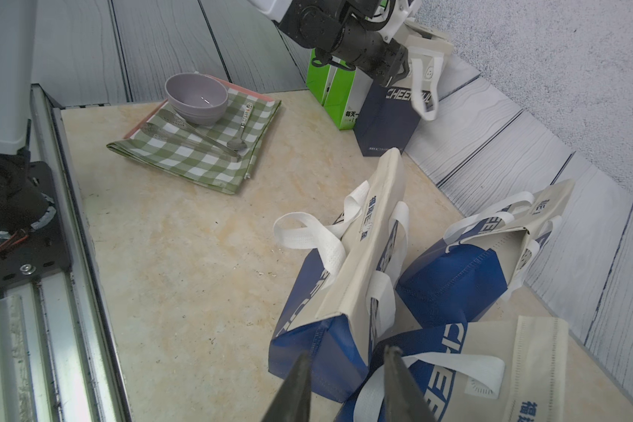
I need to center on the white handle seen at (483,368). Shift left or right?

Right

How much approach distance remains between the fingertips and the white handle seen at (483,368)?

2.8in

Along the approach axis only, how far from the fingertips to the bag seen at (471,269)?

8.5in

What side-to-side motion aligns the claw with the bag seen at (471,269)?

Right: 6.5in

